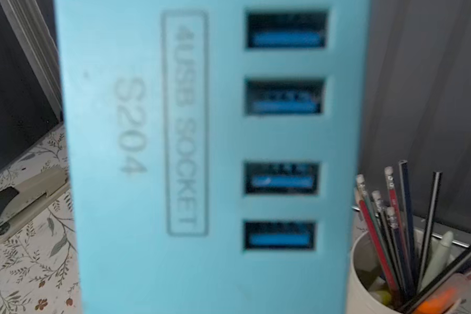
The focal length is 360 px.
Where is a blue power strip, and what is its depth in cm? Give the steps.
Pixel: (212, 16)
Opposite edges: (77, 223), (350, 221)
Apparent size = sqrt((350 - 77)^2 + (223 - 221)^2) = 273 px
Physical size: about 4.4 cm
Depth = focal length * physical size / apparent size = 360 * 4.4 / 273 = 5.8 cm
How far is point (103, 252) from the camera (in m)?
0.059
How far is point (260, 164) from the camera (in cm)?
5.6
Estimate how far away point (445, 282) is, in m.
0.301
